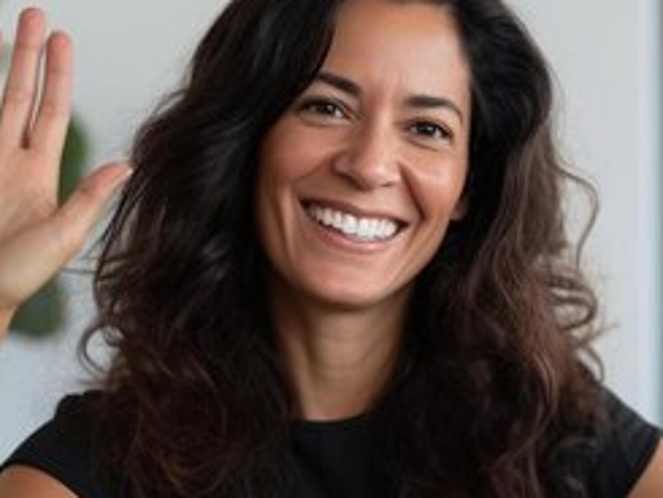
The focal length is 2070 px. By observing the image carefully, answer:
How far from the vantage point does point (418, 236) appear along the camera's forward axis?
1.69 metres

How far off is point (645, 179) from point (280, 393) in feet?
7.89

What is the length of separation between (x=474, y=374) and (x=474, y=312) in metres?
0.07

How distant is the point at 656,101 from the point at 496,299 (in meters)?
2.42

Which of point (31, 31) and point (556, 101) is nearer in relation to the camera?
point (31, 31)

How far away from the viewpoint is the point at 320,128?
1683 millimetres

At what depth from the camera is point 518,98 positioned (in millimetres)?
1807

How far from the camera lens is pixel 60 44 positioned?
5.01 feet

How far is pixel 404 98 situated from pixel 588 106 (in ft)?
7.74

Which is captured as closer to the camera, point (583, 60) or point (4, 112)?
point (4, 112)

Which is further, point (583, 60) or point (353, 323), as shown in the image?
point (583, 60)

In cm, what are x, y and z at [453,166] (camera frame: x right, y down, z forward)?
(10, -7, 171)

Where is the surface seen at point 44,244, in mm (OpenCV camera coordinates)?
(-196, -3, 1442)

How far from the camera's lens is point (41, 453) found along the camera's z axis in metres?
1.60

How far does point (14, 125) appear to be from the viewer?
152cm

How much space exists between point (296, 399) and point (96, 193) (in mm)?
338

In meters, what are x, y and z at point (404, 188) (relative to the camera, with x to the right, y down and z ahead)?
(0.06, -0.05, 1.67)

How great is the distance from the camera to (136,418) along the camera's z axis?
1.65 m

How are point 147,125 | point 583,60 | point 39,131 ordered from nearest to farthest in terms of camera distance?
point 39,131 → point 147,125 → point 583,60

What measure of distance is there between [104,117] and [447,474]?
253 centimetres

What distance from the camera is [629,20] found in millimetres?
3992

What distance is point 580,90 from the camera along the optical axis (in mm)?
3996

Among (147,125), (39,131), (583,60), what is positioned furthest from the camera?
(583,60)
